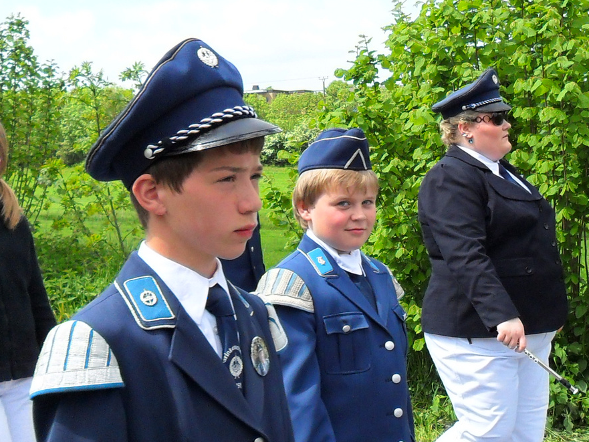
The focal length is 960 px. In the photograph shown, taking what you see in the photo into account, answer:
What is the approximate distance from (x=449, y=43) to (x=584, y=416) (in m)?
2.57

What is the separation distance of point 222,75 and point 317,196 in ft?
4.39

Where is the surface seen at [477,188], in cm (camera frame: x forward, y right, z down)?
(456, 88, -16)

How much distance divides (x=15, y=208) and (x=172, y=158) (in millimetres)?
2698

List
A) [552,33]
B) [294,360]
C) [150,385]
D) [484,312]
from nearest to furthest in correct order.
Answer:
[150,385] < [294,360] < [484,312] < [552,33]

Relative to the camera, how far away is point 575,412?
6.13 meters

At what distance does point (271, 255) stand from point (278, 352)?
13.0 meters

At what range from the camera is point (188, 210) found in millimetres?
1931

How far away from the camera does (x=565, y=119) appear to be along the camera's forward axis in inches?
221

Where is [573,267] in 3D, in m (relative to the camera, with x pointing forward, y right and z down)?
(6.02, 1.79, 0.30)

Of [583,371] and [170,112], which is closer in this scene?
[170,112]

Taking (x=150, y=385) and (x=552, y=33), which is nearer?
(x=150, y=385)

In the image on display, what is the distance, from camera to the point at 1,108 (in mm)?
10312

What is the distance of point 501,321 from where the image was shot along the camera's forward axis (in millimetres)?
4305

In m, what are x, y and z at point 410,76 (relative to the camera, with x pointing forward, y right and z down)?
(6.45, 0.78, -0.97)

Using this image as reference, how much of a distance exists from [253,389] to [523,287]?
2.95 metres

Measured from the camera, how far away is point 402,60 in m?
6.43

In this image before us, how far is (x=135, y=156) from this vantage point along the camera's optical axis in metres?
1.97

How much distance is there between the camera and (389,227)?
6.43m

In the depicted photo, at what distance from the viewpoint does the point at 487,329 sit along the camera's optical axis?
4457 mm

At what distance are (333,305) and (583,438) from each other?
349cm

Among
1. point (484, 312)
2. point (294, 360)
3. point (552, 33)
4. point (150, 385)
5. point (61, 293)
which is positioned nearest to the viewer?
point (150, 385)

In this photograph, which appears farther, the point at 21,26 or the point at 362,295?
the point at 21,26
